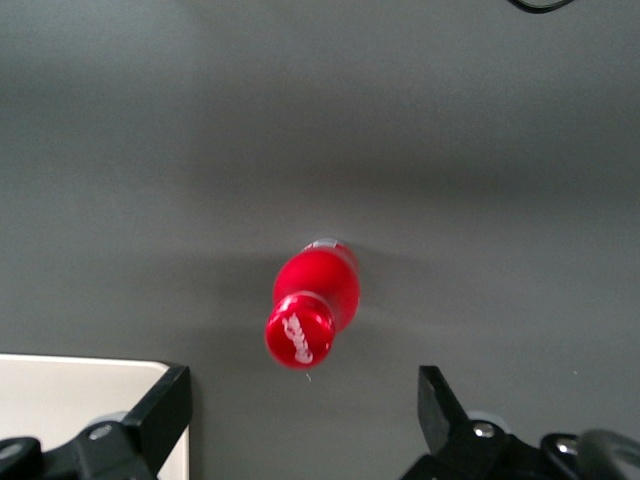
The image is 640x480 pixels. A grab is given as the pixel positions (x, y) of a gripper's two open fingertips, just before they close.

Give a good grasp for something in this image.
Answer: [[310, 237], [320, 381]]

